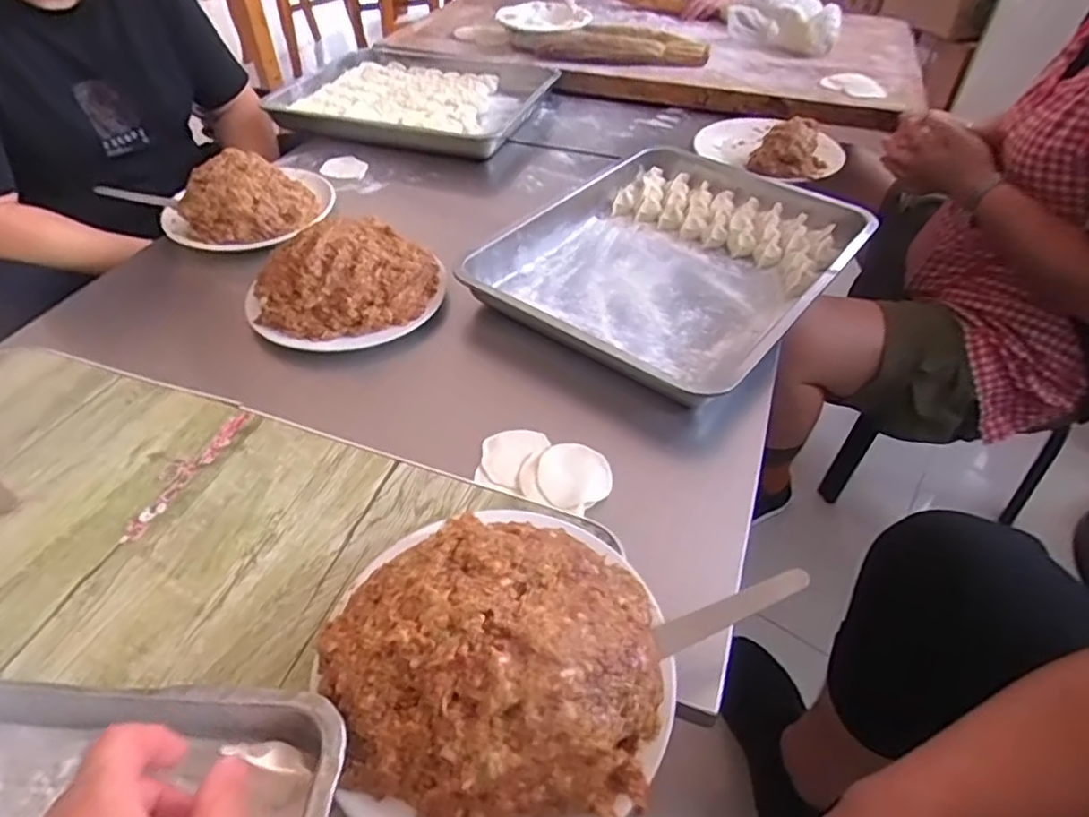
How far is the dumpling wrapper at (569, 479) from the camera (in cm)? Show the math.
Edges: (535, 479), (612, 479)
Actual size ≈ 6.8 cm
Apparent size = 612 - 535 = 77 px
Focal length ≈ 640 px
Depth = focal length * actual size / apparent size = 640 * 6.8 / 77 = 56.5 cm
